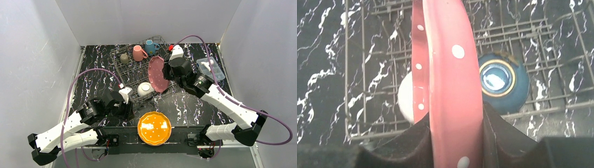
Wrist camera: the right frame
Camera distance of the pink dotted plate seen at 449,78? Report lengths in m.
0.105
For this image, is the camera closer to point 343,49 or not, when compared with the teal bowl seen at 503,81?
no
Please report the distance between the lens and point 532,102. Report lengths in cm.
42.3
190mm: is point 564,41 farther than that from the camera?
yes
